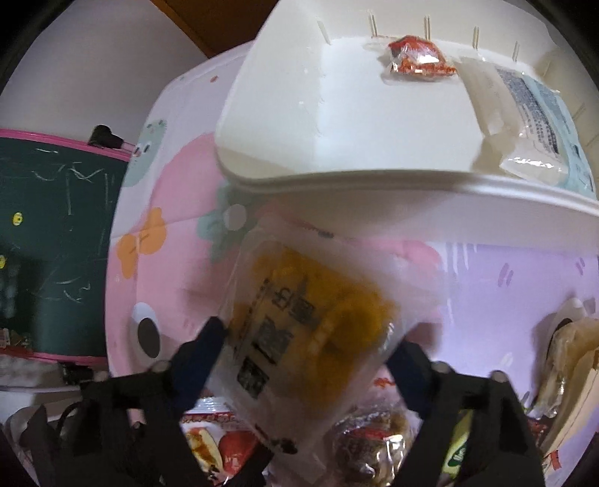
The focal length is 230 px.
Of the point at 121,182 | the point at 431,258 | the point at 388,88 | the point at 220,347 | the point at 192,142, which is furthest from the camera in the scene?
the point at 121,182

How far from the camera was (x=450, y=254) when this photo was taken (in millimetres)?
113

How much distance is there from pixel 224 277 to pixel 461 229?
0.152 m

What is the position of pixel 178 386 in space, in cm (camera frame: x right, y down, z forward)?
(-4.3, 4.5, 6.3)

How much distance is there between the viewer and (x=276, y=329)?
0.282 feet

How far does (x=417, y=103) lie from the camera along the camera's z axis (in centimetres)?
13.1

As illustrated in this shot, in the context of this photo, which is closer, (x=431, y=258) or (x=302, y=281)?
(x=302, y=281)

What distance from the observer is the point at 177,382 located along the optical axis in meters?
0.063

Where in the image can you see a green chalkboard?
(49, 232)

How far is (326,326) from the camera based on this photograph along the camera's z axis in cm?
7.9

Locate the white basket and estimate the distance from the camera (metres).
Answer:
(337, 112), 0.151 metres

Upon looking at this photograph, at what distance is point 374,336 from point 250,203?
0.129 metres

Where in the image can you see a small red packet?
[416, 58]

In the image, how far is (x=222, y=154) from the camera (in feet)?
0.210

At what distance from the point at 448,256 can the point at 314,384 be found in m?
0.102

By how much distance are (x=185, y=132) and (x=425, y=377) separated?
0.978 ft

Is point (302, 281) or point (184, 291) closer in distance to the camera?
point (302, 281)

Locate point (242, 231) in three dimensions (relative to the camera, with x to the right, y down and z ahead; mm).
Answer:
(-42, -19, 163)

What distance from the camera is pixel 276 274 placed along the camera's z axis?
0.095 metres

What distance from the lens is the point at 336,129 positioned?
5.85 inches
